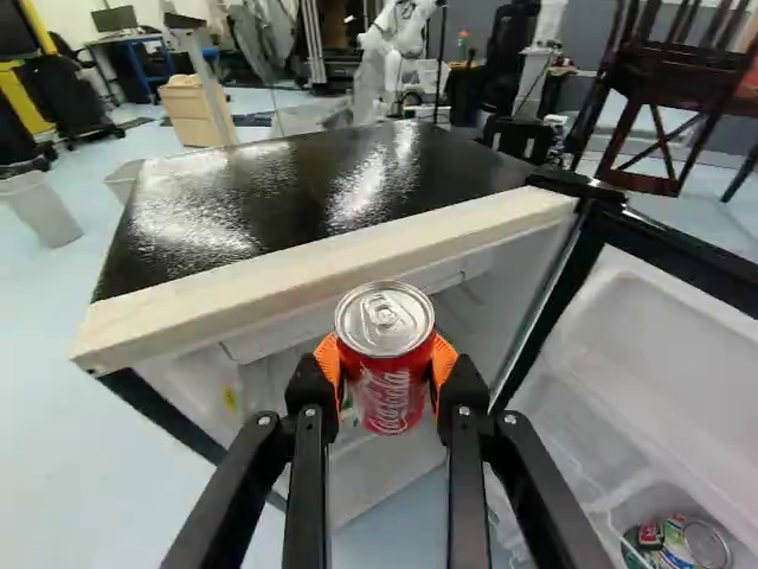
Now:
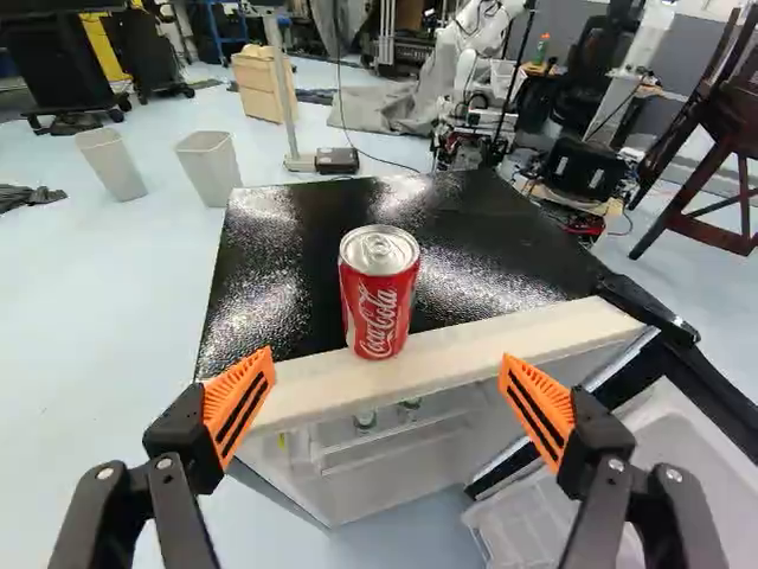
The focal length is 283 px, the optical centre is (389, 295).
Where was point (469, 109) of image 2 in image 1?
[404, 107]
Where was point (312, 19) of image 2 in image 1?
[239, 49]
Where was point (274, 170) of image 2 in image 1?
hidden
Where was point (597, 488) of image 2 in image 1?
on the gripper
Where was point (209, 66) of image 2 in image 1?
[138, 106]
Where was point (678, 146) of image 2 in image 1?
[597, 113]
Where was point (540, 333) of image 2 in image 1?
[478, 216]
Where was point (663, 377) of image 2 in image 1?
[606, 245]
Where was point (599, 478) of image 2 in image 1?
on the gripper
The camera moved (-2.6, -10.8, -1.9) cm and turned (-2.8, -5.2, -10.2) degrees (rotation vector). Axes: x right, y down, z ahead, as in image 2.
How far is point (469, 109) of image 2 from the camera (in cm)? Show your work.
Match in image 1: (404, 107)
Lens distortion: small
Corrected for the turn = (404, 107) rotated by (2.8, 5.2, 10.2) degrees = (467, 92)
Parallax in y = 92 - 109 = -17 px
Pixels from centre = 92 - 295 = -203 px
Depth = (focal length * move down - pixels from centre * move ahead) / parallax = (283 * (-10.8) - (-203) * (-1.9)) / (-17) = (-3056.4 - 385.7) / (-17) = -3442.1 / (-17) = 202.5 cm
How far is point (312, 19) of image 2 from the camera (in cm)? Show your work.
Match in image 1: (239, 49)
Lens distortion: small
Corrected for the turn = (239, 49) rotated by (2.8, 5.2, 10.2) degrees = (311, 12)
Parallax in y = 12 - 19 = -7 px, too small to triangulate
Estimated depth ~ 597.0 cm
